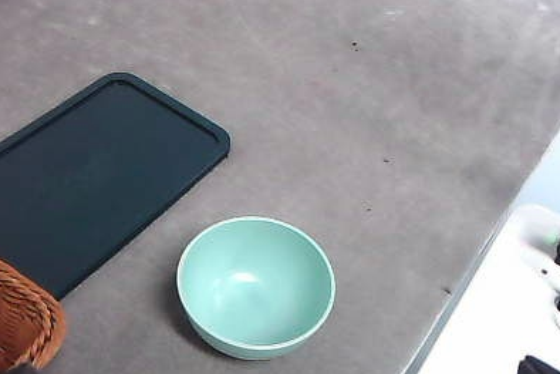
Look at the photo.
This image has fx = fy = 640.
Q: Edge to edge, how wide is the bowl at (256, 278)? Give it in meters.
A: Around 0.119 meters across.
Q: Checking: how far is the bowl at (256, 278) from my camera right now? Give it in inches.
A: Its depth is about 21.3 inches.
